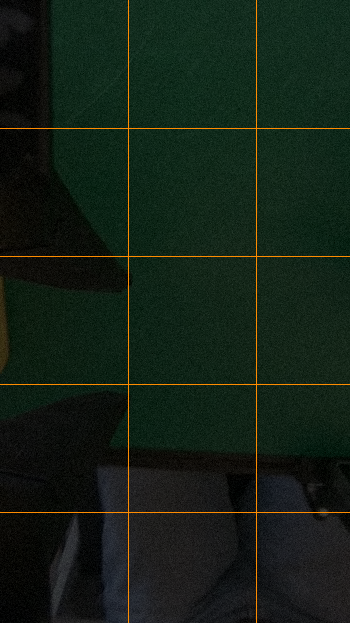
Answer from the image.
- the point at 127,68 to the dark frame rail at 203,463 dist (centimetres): 29.4
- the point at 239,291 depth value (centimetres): 22.9
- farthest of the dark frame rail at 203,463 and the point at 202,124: dark frame rail at 203,463
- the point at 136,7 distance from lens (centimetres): 18.5
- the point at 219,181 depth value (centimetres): 21.0
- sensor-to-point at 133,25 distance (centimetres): 18.7
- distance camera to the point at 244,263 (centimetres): 22.4
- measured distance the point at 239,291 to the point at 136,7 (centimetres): 18.5
